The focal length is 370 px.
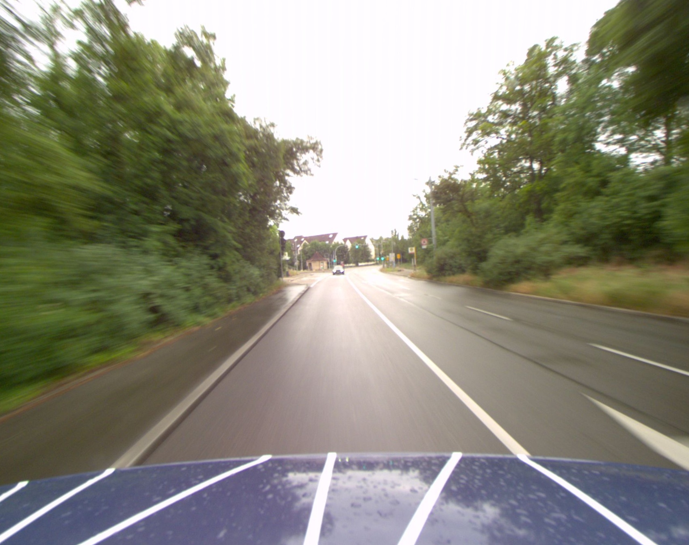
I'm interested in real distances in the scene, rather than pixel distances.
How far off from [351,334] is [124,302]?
4.81m

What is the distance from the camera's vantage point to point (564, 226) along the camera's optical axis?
24.1m

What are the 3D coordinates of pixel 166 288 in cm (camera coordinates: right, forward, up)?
(-432, 877, -38)

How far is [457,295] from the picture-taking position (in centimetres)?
1769

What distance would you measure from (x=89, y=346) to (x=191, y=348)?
200 centimetres

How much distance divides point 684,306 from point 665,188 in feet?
37.6

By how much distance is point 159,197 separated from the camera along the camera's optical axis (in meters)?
10.7

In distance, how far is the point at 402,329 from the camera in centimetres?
927

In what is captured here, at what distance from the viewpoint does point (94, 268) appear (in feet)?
20.6

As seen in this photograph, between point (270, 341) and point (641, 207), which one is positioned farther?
point (641, 207)

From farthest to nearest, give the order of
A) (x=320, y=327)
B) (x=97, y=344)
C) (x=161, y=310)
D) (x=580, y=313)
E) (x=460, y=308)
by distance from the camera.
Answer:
(x=460, y=308)
(x=580, y=313)
(x=320, y=327)
(x=161, y=310)
(x=97, y=344)

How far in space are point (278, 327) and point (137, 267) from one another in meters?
3.85

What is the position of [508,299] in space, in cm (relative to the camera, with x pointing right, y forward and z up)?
(647, 1497, -106)

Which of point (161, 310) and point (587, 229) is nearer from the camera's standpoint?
point (161, 310)

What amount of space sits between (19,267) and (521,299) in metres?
15.3

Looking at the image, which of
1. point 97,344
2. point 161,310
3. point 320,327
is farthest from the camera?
point 320,327

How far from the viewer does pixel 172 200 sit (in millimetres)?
13522

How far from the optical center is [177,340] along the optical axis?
8.15 metres

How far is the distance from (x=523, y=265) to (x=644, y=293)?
22.8 feet

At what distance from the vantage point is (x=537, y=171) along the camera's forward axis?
132ft

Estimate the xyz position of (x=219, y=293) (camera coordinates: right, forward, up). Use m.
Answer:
(-3.93, 11.39, -0.67)

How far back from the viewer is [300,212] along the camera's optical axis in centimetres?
2609

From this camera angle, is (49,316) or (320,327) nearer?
(49,316)
